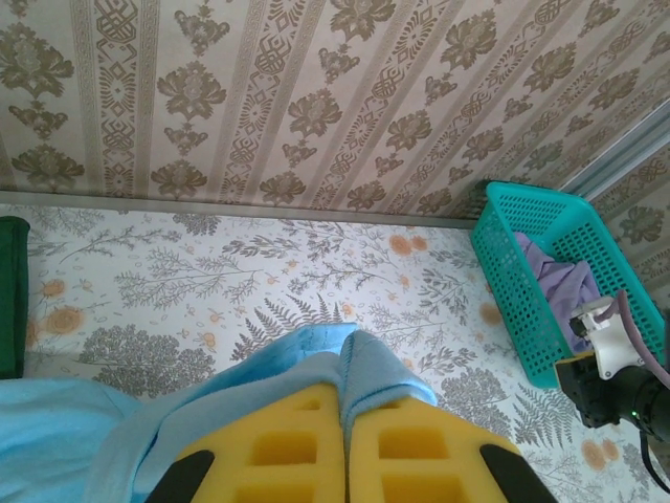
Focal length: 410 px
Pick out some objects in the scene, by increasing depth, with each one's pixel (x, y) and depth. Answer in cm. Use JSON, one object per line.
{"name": "dark green cloth", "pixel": [14, 231], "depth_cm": 37.8}
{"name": "teal plastic basket", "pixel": [566, 227], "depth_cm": 78.7}

